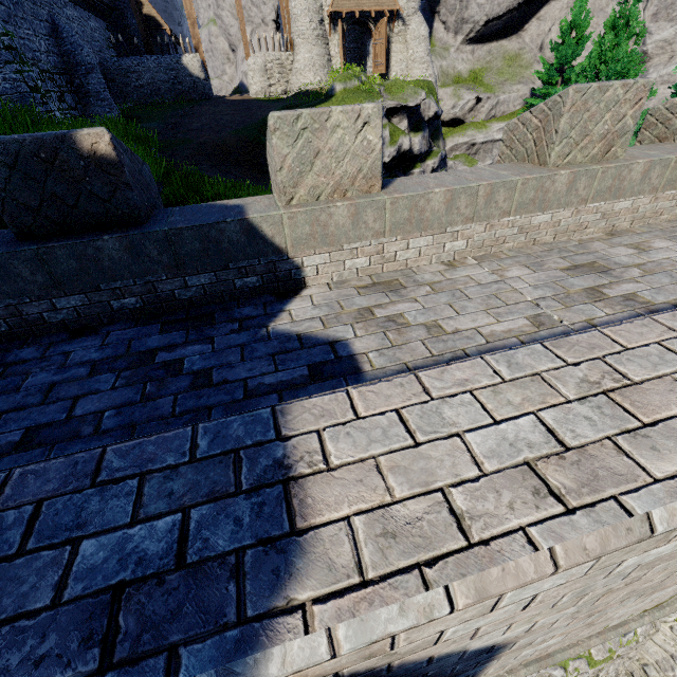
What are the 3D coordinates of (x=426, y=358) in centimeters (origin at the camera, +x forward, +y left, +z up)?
(338, -88, -20)

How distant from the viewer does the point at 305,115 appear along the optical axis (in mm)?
3824

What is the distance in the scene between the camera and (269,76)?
98.2ft

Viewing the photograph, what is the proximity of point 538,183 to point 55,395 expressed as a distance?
21.0 ft

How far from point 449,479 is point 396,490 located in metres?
0.21

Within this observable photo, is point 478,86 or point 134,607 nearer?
point 134,607

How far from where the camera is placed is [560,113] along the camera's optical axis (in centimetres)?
466

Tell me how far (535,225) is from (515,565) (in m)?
5.39

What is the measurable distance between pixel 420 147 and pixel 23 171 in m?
25.6

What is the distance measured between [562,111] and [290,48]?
1356 inches

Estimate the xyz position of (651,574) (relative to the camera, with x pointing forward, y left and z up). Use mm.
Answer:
(1700, -1570, -1187)

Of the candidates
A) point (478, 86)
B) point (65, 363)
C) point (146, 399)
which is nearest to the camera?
point (146, 399)

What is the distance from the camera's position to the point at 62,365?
12.1 ft

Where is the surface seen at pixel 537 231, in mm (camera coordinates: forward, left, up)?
(5258, -3097, 1668)

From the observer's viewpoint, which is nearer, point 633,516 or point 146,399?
point 633,516

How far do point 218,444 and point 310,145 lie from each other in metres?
3.74

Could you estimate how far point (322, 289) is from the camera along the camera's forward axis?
4672 millimetres

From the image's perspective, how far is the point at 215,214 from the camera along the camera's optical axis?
4188 mm

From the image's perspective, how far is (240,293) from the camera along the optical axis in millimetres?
4559

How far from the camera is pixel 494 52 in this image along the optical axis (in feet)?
111

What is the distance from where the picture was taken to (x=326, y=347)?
3631 mm

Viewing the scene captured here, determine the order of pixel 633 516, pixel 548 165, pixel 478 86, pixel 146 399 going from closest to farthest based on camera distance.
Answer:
pixel 633 516 → pixel 146 399 → pixel 548 165 → pixel 478 86
